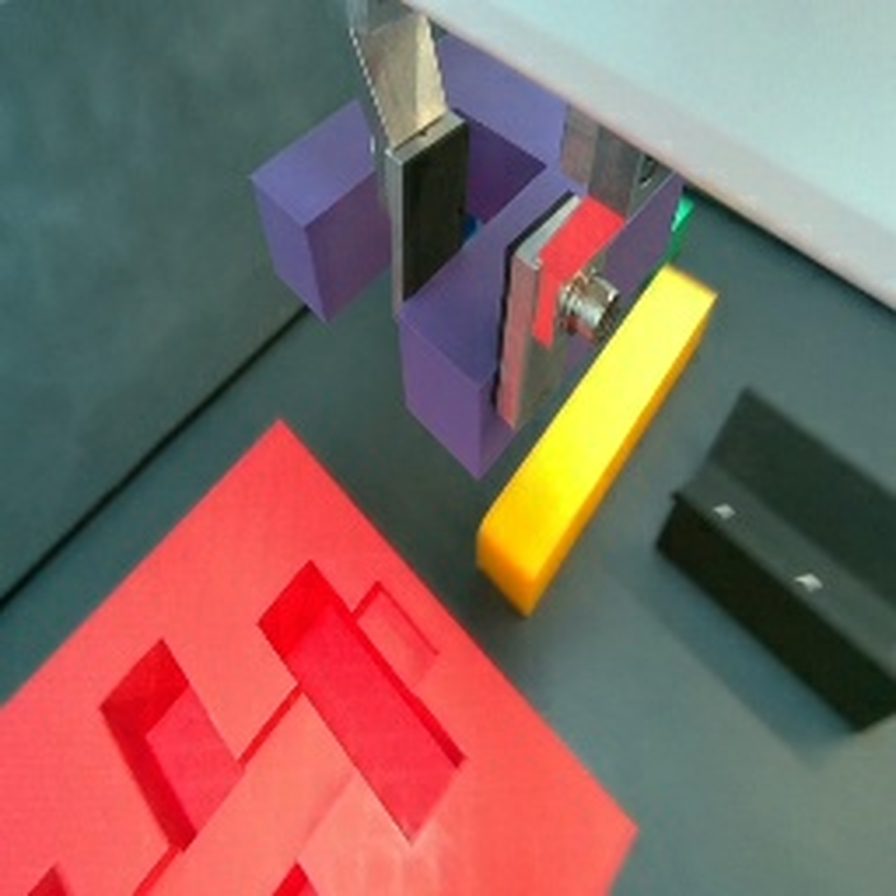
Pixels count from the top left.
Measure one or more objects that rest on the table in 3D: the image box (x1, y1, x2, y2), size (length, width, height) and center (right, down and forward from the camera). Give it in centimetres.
1. yellow rectangular block: [476, 266, 714, 616], [20.1, 4.1, 3.8], [9.6, -0.7, 33.9] cm

